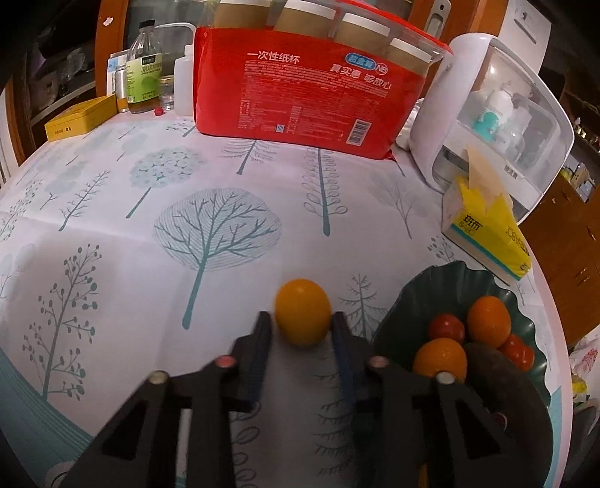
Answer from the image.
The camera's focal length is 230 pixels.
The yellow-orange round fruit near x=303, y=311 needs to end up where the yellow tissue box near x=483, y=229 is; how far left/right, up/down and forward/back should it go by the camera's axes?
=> 20.1 centimetres to the right, 5.9 centimetres up, 8.2 centimetres forward
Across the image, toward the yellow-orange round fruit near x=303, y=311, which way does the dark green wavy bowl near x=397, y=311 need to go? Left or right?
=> left
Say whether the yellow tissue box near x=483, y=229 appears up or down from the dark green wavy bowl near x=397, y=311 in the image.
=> up
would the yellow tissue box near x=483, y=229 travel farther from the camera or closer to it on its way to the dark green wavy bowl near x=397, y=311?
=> closer
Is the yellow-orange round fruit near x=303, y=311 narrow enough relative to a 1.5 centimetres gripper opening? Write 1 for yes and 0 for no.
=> 0
